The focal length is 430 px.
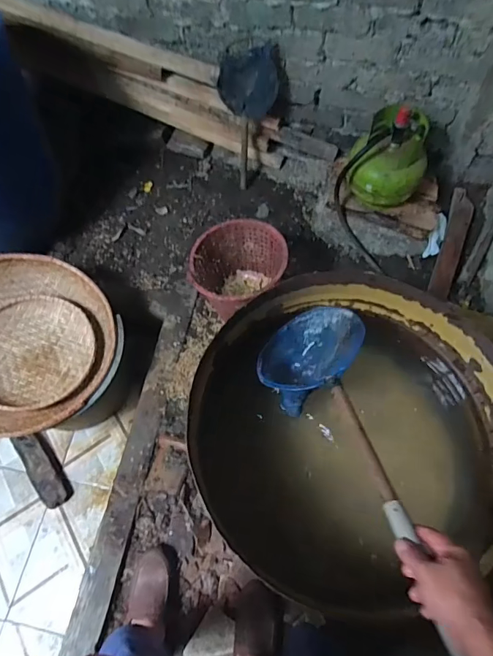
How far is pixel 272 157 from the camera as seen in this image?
1.685 meters

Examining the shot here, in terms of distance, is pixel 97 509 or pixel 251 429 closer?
pixel 251 429

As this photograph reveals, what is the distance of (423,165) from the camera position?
4.607ft

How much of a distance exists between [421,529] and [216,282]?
1.103 metres

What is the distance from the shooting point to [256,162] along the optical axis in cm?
171.1

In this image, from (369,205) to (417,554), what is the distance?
1254 mm

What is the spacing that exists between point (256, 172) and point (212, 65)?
406mm

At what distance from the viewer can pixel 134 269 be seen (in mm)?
1579

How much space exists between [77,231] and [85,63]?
59.3 centimetres

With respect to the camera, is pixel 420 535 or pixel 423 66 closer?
pixel 420 535

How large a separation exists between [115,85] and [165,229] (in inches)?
21.91

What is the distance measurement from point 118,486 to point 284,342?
71.2 centimetres

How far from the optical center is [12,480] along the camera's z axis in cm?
143.4

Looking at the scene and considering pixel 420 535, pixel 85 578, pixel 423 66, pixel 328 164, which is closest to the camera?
pixel 420 535

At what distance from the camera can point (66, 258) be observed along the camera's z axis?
5.147 feet

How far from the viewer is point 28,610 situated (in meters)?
1.265

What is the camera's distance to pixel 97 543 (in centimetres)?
120.0

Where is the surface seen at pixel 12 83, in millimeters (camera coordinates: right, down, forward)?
(-659, -690, 1205)

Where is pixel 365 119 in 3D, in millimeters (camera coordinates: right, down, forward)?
(425, -746, 1525)

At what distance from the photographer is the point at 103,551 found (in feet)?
3.905

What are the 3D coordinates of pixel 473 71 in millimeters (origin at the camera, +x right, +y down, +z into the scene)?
(690, -779, 1298)

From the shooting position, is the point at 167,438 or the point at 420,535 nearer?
the point at 420,535

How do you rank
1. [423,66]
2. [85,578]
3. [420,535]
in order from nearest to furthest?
[420,535] < [85,578] < [423,66]
